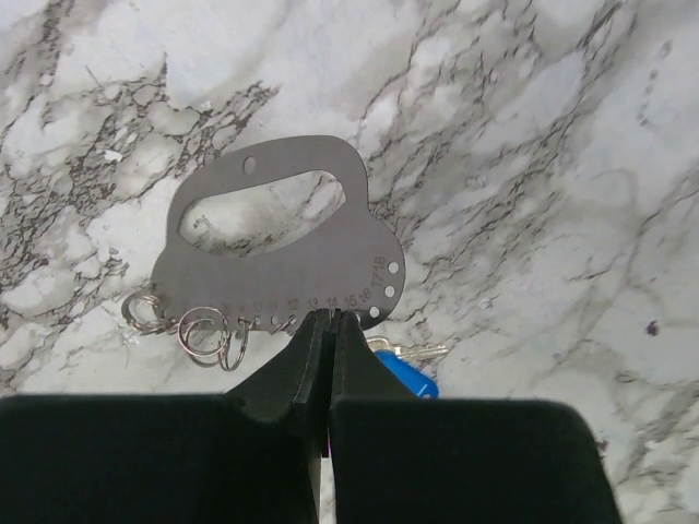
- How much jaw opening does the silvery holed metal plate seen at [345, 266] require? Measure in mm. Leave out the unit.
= 120
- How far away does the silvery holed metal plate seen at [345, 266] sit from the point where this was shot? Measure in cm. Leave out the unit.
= 23.4
